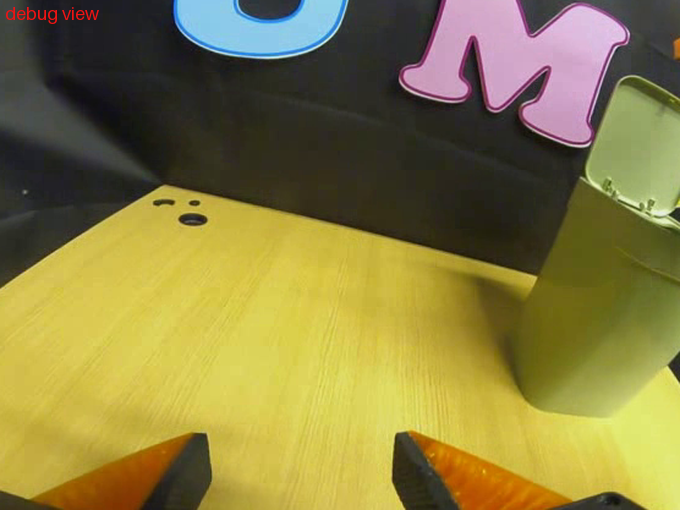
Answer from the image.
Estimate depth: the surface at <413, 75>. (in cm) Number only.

56.5

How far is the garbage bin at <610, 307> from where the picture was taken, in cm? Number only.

34.1

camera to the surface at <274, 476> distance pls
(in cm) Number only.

28.3

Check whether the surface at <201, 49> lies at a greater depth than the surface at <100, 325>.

Yes.

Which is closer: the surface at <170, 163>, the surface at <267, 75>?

surface at <267, 75>

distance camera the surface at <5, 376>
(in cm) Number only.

27.1

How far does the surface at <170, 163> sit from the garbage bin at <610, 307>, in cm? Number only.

77.6

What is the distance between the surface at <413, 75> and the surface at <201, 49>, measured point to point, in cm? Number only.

35.7

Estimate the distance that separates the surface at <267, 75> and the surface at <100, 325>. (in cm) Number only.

50.5

